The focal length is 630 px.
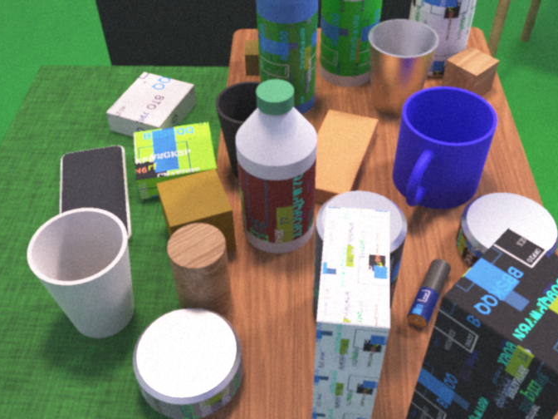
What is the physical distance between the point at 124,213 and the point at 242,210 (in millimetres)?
127

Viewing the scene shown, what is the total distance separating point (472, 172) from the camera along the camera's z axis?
60.6 cm

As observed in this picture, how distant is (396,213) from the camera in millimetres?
469

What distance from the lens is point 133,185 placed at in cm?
66.9

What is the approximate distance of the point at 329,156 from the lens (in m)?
0.661

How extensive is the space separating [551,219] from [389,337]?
18.6 centimetres

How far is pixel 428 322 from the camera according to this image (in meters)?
0.537

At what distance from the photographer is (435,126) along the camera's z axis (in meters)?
0.666

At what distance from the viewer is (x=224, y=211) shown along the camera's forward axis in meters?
0.561

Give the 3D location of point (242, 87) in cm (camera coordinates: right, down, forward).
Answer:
(-3.7, -12.3, 63.9)

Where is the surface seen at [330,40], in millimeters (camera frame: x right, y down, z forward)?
(59, -196, 737)

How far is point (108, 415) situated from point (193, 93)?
390mm

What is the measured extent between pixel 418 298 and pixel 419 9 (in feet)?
1.174

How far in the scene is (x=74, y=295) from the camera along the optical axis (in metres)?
0.481

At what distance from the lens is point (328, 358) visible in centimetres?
37.3

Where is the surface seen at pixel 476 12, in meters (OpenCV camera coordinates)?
(0.672, -0.673, 2.189)

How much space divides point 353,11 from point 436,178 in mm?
220

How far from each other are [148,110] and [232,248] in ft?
0.695
